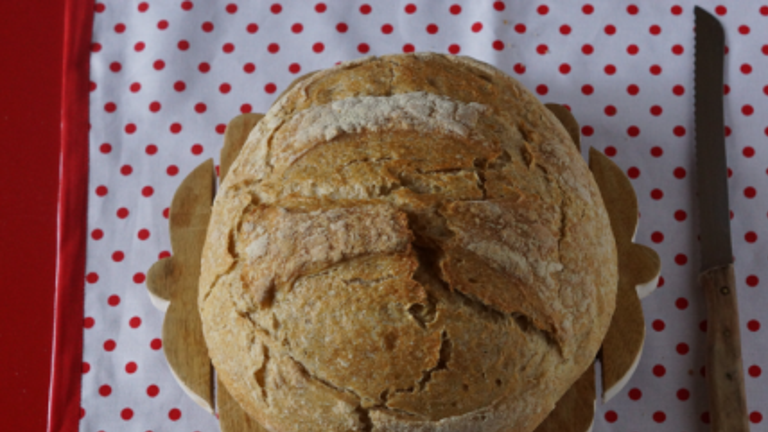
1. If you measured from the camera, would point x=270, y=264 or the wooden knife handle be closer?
point x=270, y=264
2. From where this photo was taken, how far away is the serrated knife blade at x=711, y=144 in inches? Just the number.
30.9
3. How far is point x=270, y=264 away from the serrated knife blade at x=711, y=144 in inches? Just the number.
12.8
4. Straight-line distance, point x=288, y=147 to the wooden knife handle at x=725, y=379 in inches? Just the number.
12.3
